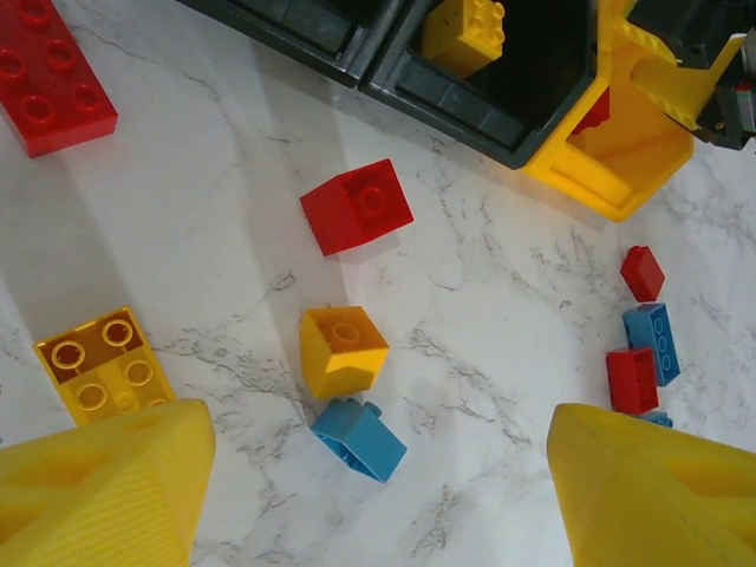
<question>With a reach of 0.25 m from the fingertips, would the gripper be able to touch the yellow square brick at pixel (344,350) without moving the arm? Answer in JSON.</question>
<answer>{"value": true}</answer>
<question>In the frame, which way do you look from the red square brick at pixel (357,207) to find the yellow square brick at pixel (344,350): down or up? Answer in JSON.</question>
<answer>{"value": "down"}</answer>
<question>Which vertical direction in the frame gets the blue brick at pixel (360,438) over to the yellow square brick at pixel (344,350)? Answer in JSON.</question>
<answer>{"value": "up"}</answer>
